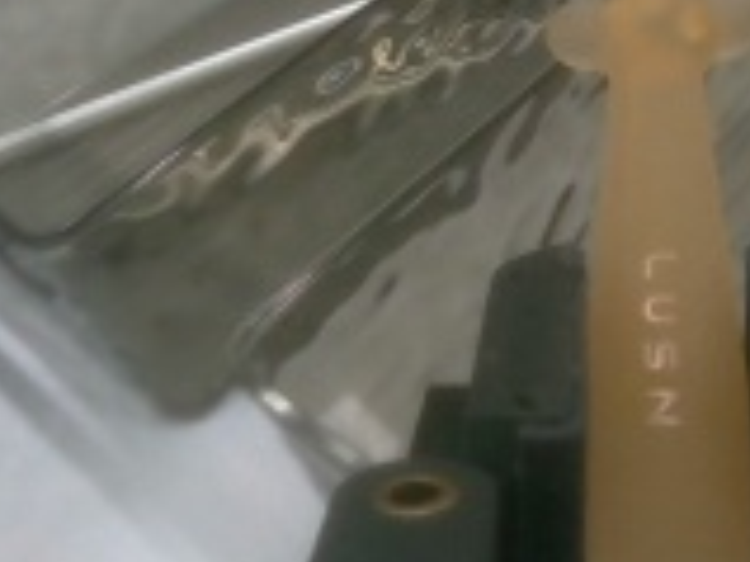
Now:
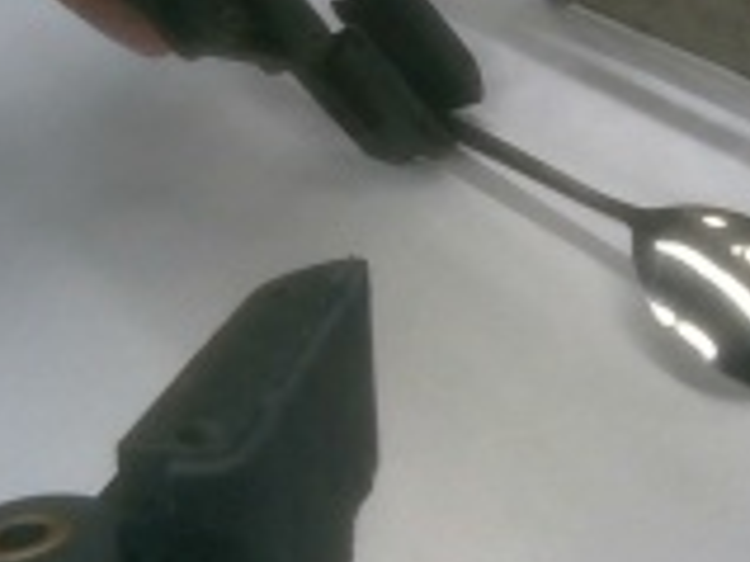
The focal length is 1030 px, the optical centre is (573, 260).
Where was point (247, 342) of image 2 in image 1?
on the gripper
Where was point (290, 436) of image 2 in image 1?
on the gripper
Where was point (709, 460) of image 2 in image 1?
out of view
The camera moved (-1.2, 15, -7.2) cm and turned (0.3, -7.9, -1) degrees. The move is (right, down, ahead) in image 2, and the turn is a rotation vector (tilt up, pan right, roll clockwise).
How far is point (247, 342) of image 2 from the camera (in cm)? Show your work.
Same point in image 1: it moves with the camera, so can't triangulate
Depth by eye ≈ 8.1 cm
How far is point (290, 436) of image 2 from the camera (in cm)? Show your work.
Same point in image 1: it moves with the camera, so can't triangulate
Depth by eye ≈ 7.2 cm
